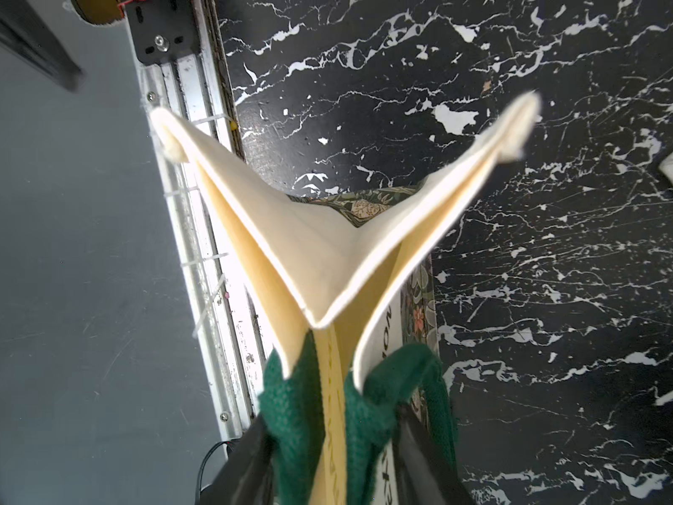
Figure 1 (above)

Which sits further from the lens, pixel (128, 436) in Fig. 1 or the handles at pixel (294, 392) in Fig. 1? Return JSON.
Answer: {"result": "pixel (128, 436) in Fig. 1"}
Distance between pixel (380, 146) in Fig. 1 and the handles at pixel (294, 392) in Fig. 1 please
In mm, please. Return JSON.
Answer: {"result_mm": 263}
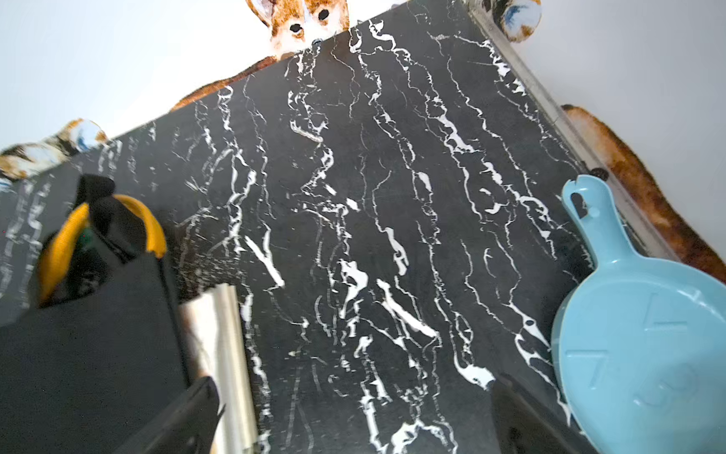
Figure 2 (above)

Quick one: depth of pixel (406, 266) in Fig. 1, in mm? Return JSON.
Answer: {"result_mm": 79}
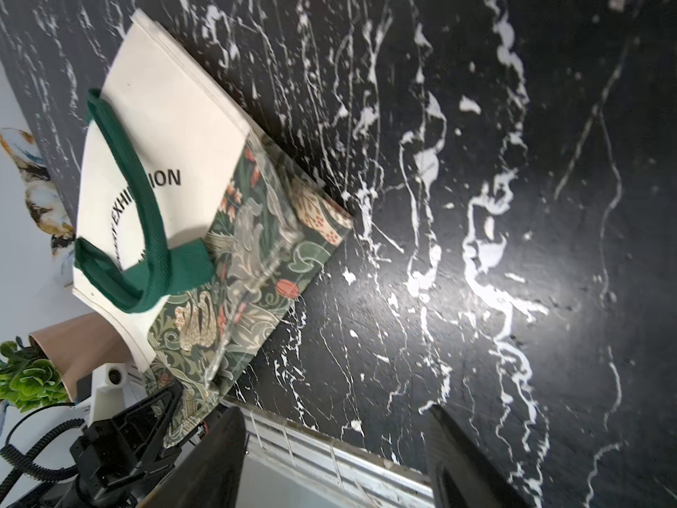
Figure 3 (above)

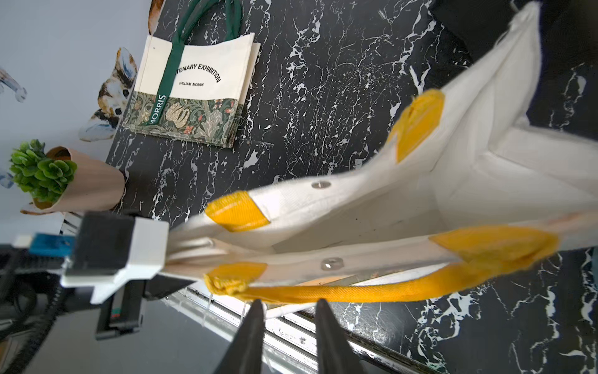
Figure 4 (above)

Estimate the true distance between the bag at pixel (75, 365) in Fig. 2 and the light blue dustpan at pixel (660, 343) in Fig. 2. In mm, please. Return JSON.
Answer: {"result_mm": 546}
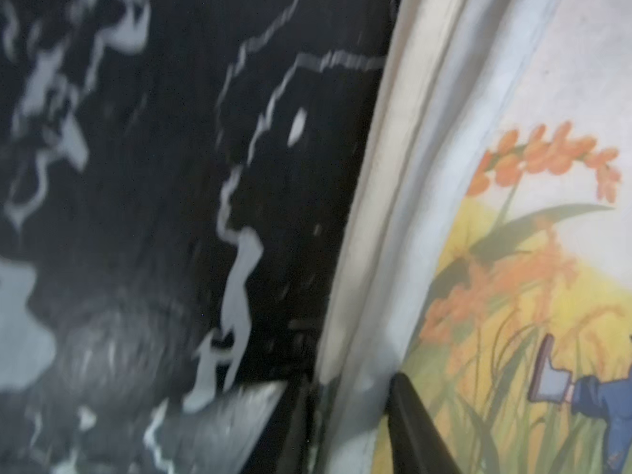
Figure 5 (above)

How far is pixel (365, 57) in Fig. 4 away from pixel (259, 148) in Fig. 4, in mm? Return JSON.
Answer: {"result_mm": 272}
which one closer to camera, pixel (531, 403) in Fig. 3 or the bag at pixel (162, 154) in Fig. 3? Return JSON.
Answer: {"result": "pixel (531, 403) in Fig. 3"}
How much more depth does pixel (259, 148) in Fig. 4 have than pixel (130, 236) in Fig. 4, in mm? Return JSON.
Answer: {"result_mm": 326}
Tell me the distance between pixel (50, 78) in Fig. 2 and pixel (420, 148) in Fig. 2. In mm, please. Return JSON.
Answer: {"result_mm": 528}
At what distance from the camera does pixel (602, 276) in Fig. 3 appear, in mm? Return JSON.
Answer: {"result_mm": 147}
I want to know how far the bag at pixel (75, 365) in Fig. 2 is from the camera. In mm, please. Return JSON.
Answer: {"result_mm": 288}
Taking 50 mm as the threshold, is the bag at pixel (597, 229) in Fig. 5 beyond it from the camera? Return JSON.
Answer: {"result": true}
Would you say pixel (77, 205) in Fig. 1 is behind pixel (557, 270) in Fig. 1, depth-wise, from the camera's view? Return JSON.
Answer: {"result": true}
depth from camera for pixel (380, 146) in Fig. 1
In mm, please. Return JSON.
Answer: {"result_mm": 291}
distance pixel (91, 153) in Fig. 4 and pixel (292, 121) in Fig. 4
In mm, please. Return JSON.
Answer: {"result_mm": 631}
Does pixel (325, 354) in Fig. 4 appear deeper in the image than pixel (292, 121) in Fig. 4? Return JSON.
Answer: {"result": false}
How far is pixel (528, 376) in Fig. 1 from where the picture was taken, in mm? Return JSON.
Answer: {"result_mm": 293}
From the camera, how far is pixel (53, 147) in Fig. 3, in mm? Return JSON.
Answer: {"result_mm": 467}
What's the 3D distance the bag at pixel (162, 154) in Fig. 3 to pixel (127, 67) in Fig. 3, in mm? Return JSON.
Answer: {"result_mm": 76}
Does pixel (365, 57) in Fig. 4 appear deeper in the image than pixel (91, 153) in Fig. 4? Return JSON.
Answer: {"result": false}
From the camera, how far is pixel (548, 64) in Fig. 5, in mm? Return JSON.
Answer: {"result_mm": 84}
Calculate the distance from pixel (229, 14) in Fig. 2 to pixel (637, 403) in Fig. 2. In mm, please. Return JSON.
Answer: {"result_mm": 604}
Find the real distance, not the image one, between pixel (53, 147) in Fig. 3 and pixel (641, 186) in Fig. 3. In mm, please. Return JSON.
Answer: {"result_mm": 709}
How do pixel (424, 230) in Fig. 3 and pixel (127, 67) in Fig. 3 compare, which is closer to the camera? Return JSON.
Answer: {"result": "pixel (424, 230) in Fig. 3"}
